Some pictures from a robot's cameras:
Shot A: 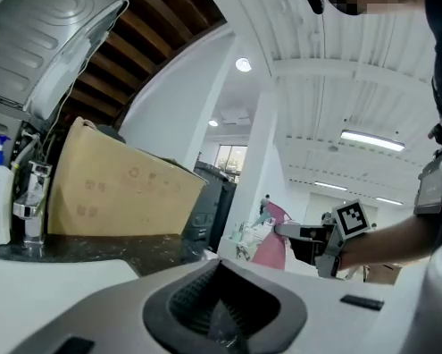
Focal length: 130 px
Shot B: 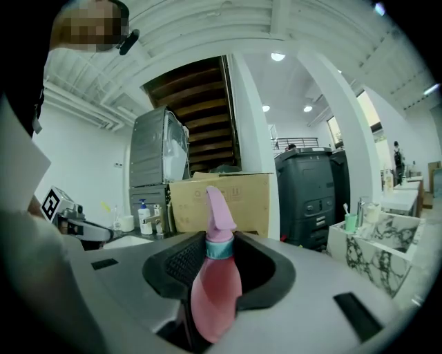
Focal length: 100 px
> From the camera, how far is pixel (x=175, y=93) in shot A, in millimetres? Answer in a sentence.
The camera is 1168 millimetres from pixel (x=175, y=93) in shot A.
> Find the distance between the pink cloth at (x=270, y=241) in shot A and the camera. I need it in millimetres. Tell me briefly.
Somewhere near 273 millimetres.
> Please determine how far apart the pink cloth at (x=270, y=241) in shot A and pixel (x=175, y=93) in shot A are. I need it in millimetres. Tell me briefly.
Approximately 1411 millimetres.
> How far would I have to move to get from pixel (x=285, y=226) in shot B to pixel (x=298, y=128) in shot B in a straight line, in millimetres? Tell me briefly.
Best guess: 5070 millimetres.
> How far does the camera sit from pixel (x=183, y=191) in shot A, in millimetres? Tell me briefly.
539 millimetres.
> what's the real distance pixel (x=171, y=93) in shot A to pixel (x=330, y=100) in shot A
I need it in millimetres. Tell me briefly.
roughly 2222 millimetres
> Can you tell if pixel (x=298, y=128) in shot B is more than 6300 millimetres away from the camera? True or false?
False.
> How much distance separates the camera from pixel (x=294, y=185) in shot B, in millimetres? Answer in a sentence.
It's about 753 millimetres away.
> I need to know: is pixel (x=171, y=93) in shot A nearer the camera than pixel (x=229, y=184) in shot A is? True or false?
True.
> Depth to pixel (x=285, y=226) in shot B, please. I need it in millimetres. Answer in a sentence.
Its depth is about 796 millimetres.
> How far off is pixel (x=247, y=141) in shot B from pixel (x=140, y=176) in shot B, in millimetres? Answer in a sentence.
The distance is about 1197 millimetres.
